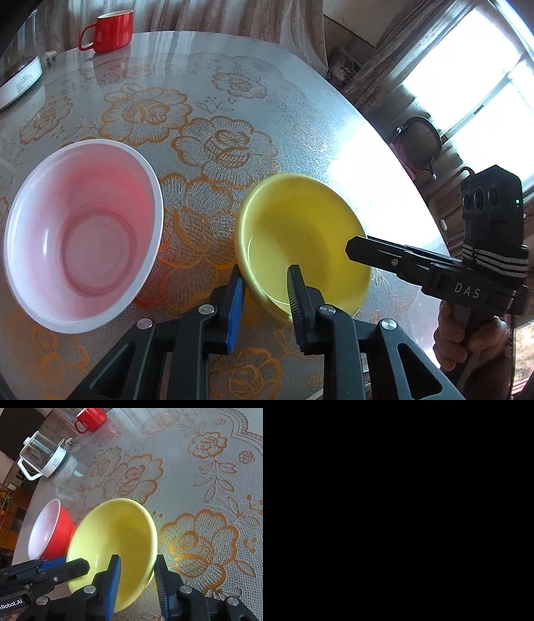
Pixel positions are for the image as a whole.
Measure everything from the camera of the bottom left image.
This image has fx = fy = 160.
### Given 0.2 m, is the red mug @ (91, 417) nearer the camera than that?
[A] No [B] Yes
A

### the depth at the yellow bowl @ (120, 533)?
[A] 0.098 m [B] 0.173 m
B

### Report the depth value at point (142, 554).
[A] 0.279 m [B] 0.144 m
B

